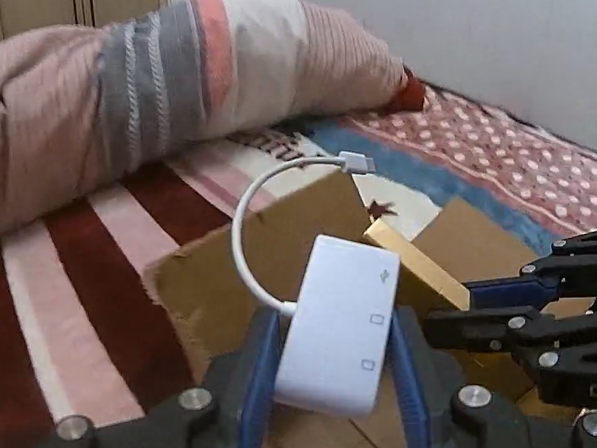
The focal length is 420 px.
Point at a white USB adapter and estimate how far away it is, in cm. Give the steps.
Location: (339, 336)
Opposite edges: (294, 317), (388, 340)
Apparent size = √((388 − 294)² + (340 − 317)²) = 97 px
True size ≈ 2.7 cm
Distance from the camera = focal length × true size ÷ apparent size = 420 × 2.7 ÷ 97 = 11.7 cm
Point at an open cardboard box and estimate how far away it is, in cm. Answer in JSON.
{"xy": [213, 294], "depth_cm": 21.9}
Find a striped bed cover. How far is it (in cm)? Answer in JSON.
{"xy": [48, 294], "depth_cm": 38.7}
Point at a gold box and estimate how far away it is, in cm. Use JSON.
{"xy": [418, 270], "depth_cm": 18.7}
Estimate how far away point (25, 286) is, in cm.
39.4
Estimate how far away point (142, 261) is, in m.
0.44
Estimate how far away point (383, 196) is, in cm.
55.2
